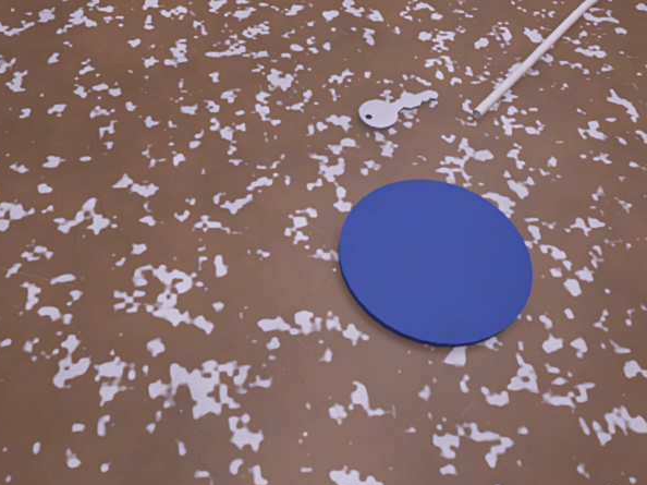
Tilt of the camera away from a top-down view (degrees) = 34
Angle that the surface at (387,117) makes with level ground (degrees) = 0
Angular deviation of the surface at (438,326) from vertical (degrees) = 90
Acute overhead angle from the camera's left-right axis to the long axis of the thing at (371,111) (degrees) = 39
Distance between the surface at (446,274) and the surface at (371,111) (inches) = 4.3
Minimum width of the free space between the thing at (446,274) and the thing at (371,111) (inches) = 1.5
